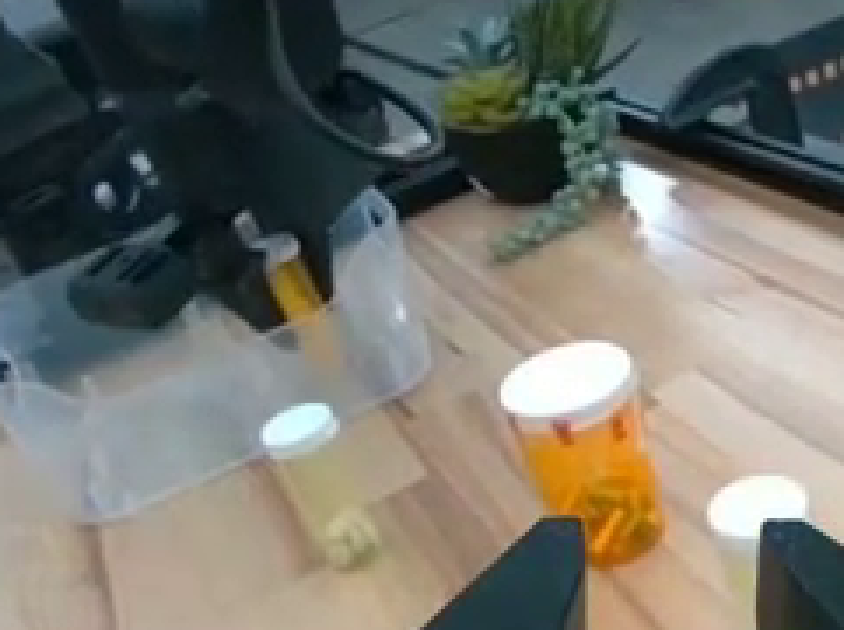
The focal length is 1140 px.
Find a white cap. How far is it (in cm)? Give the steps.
Pixel: (572, 383)
Opposite edges: (501, 389), (634, 379)
Apparent size = sqrt((634 - 501)^2 + (389 - 379)^2) = 133 px
Real size: about 4.6 cm
Distance = focal length * real size / apparent size = 1140 * 4.6 / 133 = 39.4 cm
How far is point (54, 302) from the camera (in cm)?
56.3
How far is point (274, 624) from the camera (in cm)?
41.9
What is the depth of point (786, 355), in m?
0.49
